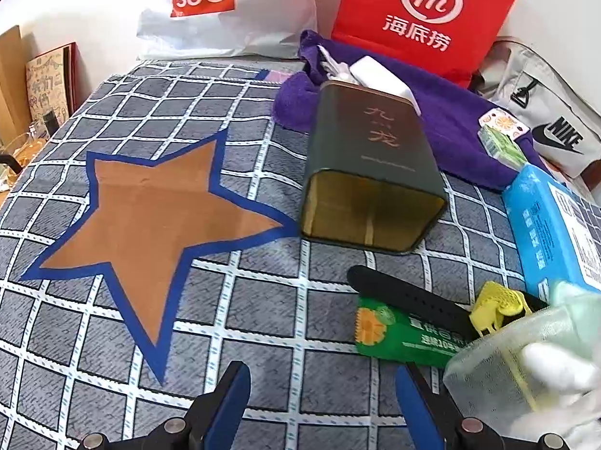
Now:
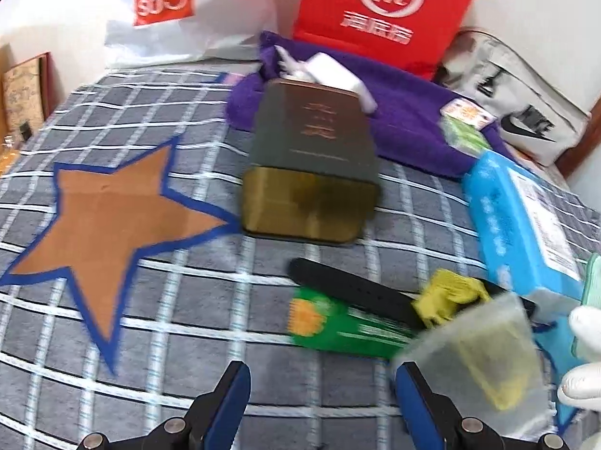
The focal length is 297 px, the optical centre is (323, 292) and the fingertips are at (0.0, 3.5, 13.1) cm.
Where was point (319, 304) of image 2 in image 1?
[381, 313]
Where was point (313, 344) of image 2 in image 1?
[375, 353]
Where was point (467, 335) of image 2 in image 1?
[512, 346]
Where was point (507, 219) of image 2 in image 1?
[547, 233]
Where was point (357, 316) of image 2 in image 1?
[416, 326]
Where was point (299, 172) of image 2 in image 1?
[361, 177]
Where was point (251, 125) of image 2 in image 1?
[305, 126]
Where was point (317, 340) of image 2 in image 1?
[378, 349]
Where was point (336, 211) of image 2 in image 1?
[394, 219]
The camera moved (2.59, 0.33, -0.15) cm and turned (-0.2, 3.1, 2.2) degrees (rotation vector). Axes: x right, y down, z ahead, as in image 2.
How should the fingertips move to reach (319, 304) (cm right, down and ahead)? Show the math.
Match in image 1: (381, 313)
Lens distortion: small
Without the rotation = (381, 313) rotated by (0.2, -3.1, -2.2) degrees = (365, 310)
Shift in x = 365 - 319 = 46 px
Pixels from centre = 365 - 323 = 42 px
Depth = (focal length * move right - pixels from centre * move ahead) / shift = (297 * 2.59 - 42 * (-0.15)) / 46 = (769.23 - (-6.3)) / 46 = 775.53 / 46 = 16.9 cm
Right of the camera = (x - centre x) * depth / focal length = (319 - 323) * 16.9 / 297 = -0.2 cm
Down from the camera = (y - centre y) * depth / focal length = (304 - 292) * 16.9 / 297 = 0.7 cm
From the fingertips = (right, down, depth) - fingertips = (-0.2, 0.7, 16.9) - (0.0, 3.5, 13.1) = (-0.2, -2.8, 3.8) cm
Would closing now pinch that exact spot? no
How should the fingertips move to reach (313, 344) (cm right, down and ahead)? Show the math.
Match in image 1: (375, 353)
Lens distortion: small
Without the rotation = (375, 353) rotated by (0.2, -3.1, -2.2) degrees = (361, 350)
Shift in x = 361 - 313 = 48 px
Pixels from centre = 361 - 323 = 38 px
Depth = (focal length * move right - pixels from centre * move ahead) / shift = (297 * 2.59 - 38 * (-0.15)) / 48 = (769.23 - (-5.7)) / 48 = 774.93 / 48 = 16.1 cm
Right of the camera = (x - centre x) * depth / focal length = (313 - 323) * 16.1 / 297 = -0.5 cm
Down from the camera = (y - centre y) * depth / focal length = (344 - 292) * 16.1 / 297 = 2.8 cm
From the fingertips = (right, down, depth) - fingertips = (-0.5, 2.8, 16.1) - (0.0, 3.5, 13.1) = (-0.5, -0.7, 3.0) cm
Would closing now pinch that exact spot? no
